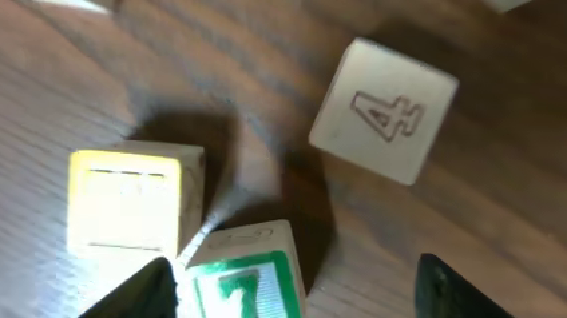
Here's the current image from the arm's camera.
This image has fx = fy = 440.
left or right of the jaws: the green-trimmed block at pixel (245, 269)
Left.
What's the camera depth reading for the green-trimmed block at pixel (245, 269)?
117 millimetres.
